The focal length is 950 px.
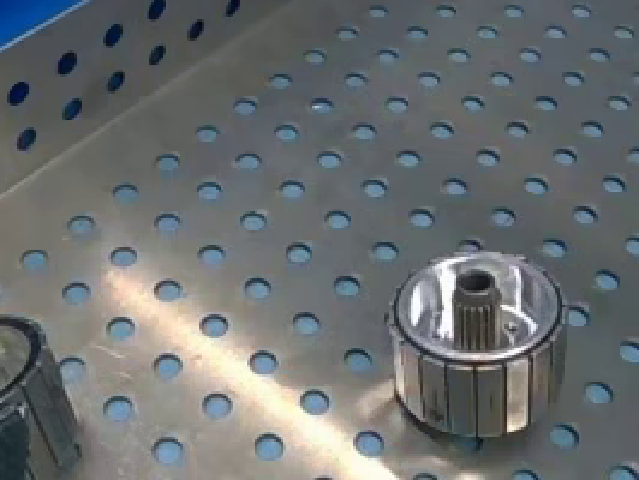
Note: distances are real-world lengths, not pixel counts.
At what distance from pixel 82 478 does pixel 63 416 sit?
1.8 cm

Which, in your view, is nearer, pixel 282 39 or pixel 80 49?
pixel 80 49

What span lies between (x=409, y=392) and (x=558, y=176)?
0.097 meters

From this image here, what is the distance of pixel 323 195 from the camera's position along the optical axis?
269mm

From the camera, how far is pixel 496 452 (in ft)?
0.726

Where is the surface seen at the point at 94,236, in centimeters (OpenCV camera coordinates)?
(-6.0, -0.1, 25.2)

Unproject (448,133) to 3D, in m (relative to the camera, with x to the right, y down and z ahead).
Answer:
(0.038, -0.032, 0.292)

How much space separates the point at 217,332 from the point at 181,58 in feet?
0.315

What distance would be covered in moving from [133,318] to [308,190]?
0.065 meters

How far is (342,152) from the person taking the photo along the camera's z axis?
0.923 feet

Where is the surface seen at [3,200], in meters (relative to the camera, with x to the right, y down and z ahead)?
(-0.086, -0.011, 0.256)

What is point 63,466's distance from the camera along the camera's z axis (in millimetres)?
204

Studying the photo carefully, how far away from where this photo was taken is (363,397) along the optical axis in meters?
0.228

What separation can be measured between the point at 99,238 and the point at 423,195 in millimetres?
91

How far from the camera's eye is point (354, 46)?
1.021 ft

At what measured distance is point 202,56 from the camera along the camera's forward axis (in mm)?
298

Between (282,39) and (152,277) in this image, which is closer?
(152,277)

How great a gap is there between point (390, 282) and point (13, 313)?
9.7 cm

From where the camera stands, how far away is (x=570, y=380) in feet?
0.778

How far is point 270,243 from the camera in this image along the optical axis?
25.6 cm
